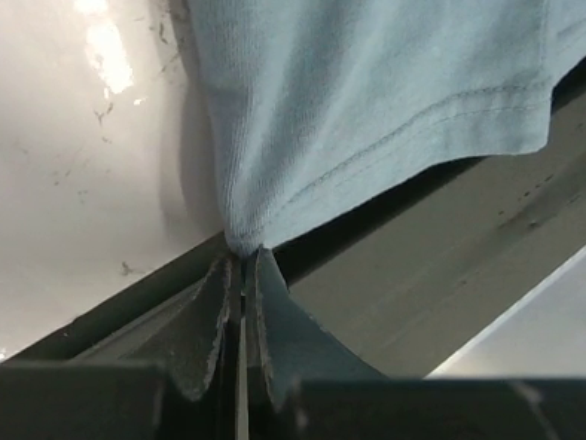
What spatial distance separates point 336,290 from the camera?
0.20 metres

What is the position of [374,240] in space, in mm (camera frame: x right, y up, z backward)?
(26, -6, -195)

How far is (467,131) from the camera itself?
0.19 metres

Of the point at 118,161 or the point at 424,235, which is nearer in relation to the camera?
the point at 118,161

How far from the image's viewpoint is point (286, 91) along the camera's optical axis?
0.13 m

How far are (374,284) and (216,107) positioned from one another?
106 mm

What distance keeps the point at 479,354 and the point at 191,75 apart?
0.818 feet

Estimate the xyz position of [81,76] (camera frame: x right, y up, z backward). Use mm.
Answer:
(-39, 26, -104)

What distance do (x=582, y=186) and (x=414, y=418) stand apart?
10.86 inches

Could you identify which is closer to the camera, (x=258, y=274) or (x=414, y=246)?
(x=258, y=274)

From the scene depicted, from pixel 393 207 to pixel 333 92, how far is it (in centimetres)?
6.7

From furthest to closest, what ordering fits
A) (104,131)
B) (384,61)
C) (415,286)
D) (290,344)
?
1. (415,286)
2. (384,61)
3. (104,131)
4. (290,344)

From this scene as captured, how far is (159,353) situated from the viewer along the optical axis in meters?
0.08

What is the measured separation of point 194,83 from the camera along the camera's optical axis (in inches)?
4.74

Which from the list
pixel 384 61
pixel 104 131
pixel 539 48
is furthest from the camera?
pixel 539 48

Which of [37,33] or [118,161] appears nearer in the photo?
[37,33]

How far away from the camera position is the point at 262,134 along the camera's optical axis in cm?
13.3

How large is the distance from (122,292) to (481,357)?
0.768 ft

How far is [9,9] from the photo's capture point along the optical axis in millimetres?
90

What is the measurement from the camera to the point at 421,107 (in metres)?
0.17

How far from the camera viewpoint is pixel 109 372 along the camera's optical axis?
1.33 inches

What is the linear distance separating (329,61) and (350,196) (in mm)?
46

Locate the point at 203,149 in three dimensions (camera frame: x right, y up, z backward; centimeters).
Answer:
(-2.1, 1.6, -13.1)
